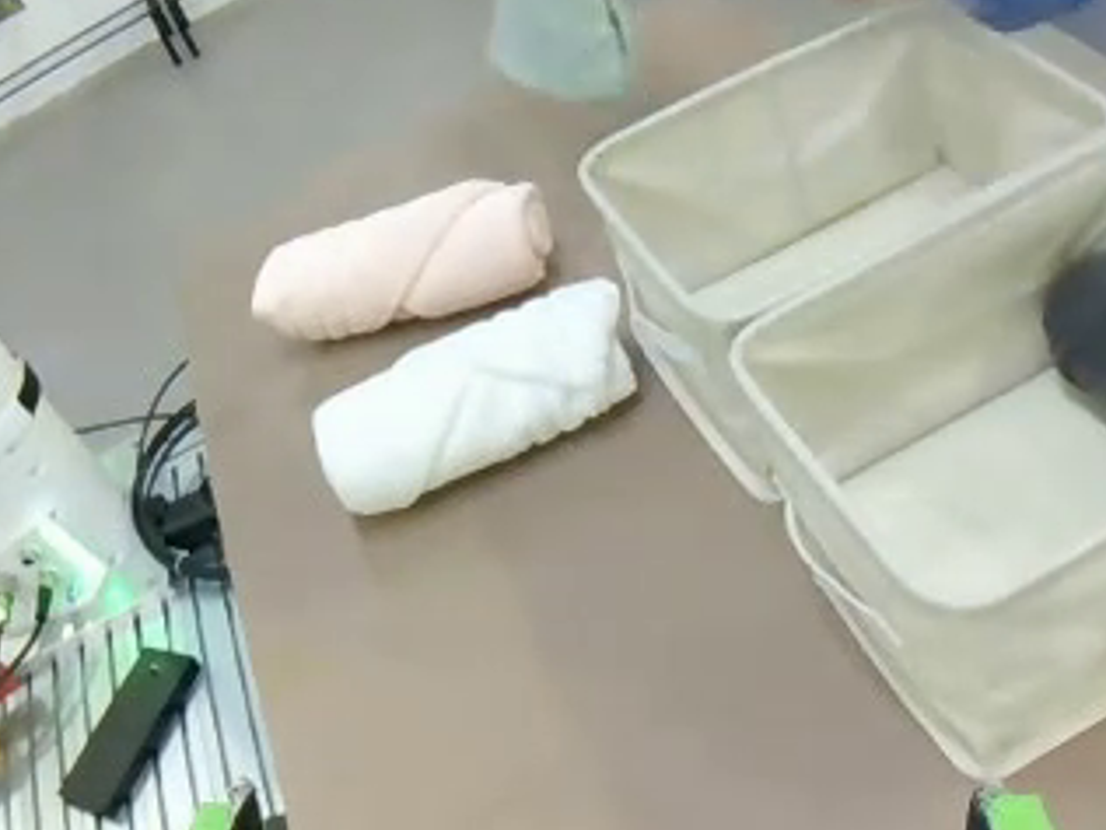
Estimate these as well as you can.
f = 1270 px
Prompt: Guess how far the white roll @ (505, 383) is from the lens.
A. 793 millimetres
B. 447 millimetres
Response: A

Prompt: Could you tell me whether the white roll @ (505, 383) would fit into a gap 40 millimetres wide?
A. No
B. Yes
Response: A

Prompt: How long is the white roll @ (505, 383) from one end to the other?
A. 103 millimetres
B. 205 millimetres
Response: B

